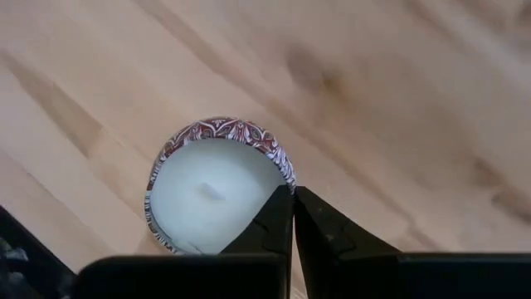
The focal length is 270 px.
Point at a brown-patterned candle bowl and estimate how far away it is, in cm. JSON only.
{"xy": [221, 167], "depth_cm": 11.3}
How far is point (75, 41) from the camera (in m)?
0.19
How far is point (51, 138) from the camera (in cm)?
21.5
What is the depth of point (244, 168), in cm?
11.4
